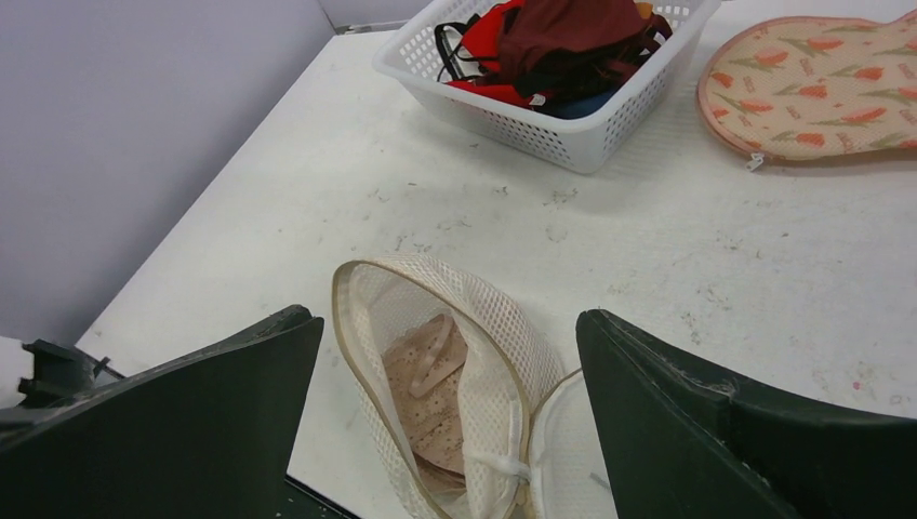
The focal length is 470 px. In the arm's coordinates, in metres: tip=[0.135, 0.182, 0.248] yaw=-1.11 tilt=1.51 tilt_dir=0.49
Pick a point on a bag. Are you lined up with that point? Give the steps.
Bag: at (488, 448)
Where the gripper would land if it went straight down: (554, 460)
Offset right in the image: about -0.036 m
Offset up in the image: about 0.004 m
Image right, in the arm's axes = (cos(yaw), sin(yaw)) = (cos(-1.11), sin(-1.11)) = (0.445, -0.896)
Image up, in the arm's axes = (-sin(yaw), cos(yaw)) = (0.896, 0.445)
Move = offset right * image right + offset up * image up = -0.036 * (0.445, -0.896) + 0.004 * (0.896, 0.445) = (-0.012, 0.034) m
New position = tip + move = (0.135, 0.182) + (-0.012, 0.034) = (0.123, 0.216) m
Distance to move = sqrt((-0.012)^2 + 0.034^2) = 0.036 m
Lined up (within 0.02 m)? 0.036 >= 0.02, so no
